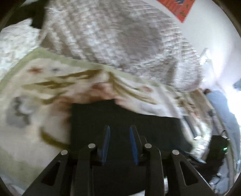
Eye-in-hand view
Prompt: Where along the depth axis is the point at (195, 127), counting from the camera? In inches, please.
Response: The camera is 16.1 in from the point at (195, 127).

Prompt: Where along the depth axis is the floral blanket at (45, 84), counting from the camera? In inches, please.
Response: The camera is 7.9 in from the floral blanket at (45, 84).

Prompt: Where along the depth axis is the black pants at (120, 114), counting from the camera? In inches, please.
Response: The camera is 9.6 in from the black pants at (120, 114).

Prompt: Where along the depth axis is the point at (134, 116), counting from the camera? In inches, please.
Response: The camera is 10.4 in from the point at (134, 116).

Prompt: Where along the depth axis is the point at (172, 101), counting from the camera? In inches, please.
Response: The camera is 19.5 in from the point at (172, 101).

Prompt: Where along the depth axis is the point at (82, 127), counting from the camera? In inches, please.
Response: The camera is 6.9 in from the point at (82, 127).

